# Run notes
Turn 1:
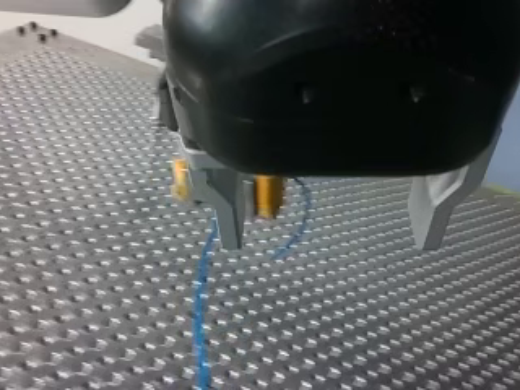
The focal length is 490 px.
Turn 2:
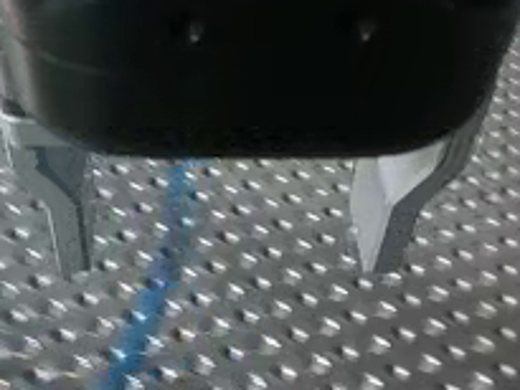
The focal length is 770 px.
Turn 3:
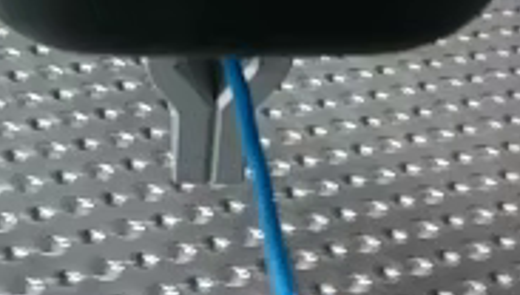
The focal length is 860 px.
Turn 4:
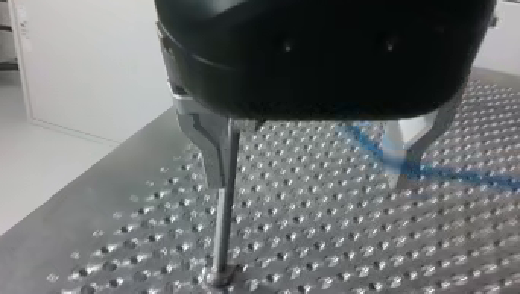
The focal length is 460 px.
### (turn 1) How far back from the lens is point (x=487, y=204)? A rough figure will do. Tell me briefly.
Point (x=487, y=204) is at a depth of 66 cm.

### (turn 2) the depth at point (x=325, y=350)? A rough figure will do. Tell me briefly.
Point (x=325, y=350) is at a depth of 30 cm.

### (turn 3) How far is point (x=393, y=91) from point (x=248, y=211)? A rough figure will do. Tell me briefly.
The segment joining point (x=393, y=91) and point (x=248, y=211) has a length of 11 cm.

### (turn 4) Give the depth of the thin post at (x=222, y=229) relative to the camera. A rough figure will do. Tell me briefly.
The thin post at (x=222, y=229) has a depth from the camera of 26 cm.

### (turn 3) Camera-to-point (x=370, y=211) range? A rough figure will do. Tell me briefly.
In camera coordinates, point (x=370, y=211) has a depth of 35 cm.

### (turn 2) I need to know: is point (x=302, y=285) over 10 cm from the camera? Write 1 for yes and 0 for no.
1

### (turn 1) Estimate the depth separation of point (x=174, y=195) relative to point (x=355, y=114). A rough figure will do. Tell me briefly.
The camera's distance to point (x=174, y=195) is greater than its distance to point (x=355, y=114) by 41 cm.

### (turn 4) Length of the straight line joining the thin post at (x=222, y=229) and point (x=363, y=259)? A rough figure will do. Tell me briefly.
Measured in 3D, the distance from the thin post at (x=222, y=229) to point (x=363, y=259) is 10 cm.

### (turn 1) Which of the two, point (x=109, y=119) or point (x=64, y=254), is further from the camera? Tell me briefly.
Between point (x=64, y=254) and point (x=109, y=119), the one that lies farther from the camera is point (x=109, y=119).

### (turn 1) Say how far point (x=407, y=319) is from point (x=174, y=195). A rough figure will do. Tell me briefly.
A string stretched from point (x=407, y=319) to point (x=174, y=195) would measure 25 cm.

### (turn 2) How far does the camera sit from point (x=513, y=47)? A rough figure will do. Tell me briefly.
The z-distance from the camera to point (x=513, y=47) is 53 cm.

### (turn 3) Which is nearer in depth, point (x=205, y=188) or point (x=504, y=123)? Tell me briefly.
Between point (x=504, y=123) and point (x=205, y=188), the nearer to the camera turns out to be point (x=205, y=188).

